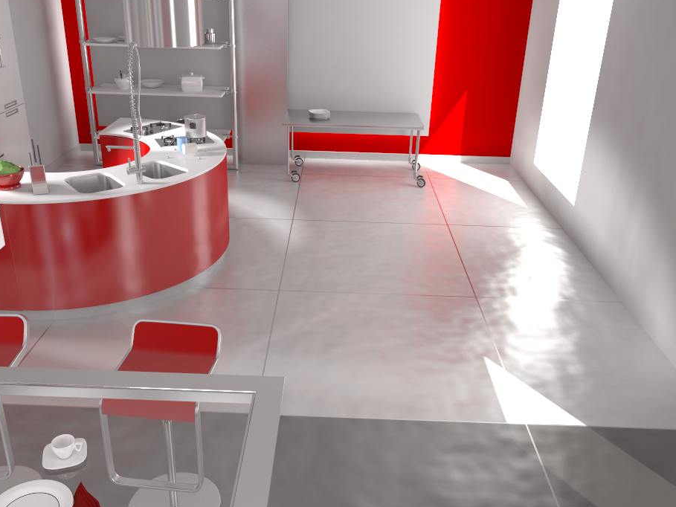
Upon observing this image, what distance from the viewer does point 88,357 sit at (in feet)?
13.5

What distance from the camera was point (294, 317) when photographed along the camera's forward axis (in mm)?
4656

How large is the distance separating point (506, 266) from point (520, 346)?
1.29 meters

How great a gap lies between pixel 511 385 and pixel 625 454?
2.43 ft

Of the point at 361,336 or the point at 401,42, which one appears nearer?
the point at 361,336

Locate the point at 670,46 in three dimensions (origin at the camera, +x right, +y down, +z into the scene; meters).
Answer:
(2.22, -1.38, 4.44)

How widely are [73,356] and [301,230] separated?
257 centimetres

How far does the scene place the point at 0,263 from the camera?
4.28 metres

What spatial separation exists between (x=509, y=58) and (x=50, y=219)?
5781 millimetres

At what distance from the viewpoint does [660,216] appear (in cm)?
451

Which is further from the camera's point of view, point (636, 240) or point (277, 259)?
point (277, 259)

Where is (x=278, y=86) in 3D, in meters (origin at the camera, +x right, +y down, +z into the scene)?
(-0.70, -1.95, 7.69)

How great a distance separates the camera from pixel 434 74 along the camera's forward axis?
7.98 metres

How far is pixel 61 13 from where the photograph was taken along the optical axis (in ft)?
25.2

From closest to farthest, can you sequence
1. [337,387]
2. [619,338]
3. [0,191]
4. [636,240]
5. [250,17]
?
[337,387], [0,191], [619,338], [636,240], [250,17]

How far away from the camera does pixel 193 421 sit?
2.03 m

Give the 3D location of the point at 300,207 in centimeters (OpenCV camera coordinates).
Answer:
(-39, -47, 673)

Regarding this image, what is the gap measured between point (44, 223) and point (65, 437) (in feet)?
8.71

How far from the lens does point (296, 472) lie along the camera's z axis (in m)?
3.25

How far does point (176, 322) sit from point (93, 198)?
5.71 ft

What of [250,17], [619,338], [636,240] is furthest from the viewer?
[250,17]

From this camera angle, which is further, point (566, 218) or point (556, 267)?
point (566, 218)

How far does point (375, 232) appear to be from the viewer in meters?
6.17
